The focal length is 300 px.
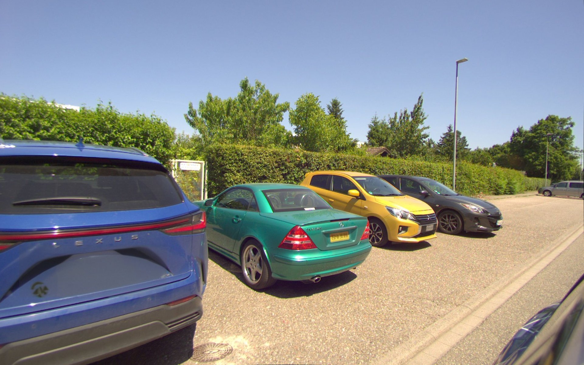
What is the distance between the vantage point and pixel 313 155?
38.4 ft

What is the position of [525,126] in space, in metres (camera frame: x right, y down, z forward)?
(50.89, -10.87, 64.82)

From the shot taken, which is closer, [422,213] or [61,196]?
[61,196]

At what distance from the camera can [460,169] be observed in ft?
69.4

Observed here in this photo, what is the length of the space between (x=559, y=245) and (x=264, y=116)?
896cm

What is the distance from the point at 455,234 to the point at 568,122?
74726 mm

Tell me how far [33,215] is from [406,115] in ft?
76.7

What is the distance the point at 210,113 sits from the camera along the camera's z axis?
37.4 feet

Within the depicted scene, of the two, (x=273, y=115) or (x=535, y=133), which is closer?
(x=273, y=115)

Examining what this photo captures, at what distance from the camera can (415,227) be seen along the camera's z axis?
6.02 m

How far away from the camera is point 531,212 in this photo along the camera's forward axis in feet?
45.7

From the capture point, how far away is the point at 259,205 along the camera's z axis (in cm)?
417

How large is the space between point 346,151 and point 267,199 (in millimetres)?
12021

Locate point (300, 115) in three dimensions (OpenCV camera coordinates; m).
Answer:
(0.56, -2.65, 13.12)

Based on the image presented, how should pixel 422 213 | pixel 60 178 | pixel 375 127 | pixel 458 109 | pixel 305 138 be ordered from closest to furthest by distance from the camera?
pixel 60 178, pixel 422 213, pixel 305 138, pixel 458 109, pixel 375 127

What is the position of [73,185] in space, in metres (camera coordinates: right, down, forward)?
(-1.34, 0.04, 1.89)

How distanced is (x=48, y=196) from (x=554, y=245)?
9618mm

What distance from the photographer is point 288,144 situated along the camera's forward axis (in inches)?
522

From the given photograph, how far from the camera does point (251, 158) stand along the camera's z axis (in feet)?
32.6

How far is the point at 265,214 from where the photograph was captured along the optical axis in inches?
155

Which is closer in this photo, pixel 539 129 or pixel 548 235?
pixel 548 235

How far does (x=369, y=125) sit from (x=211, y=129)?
3931 centimetres

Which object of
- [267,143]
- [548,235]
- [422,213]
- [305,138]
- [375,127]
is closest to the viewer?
[422,213]
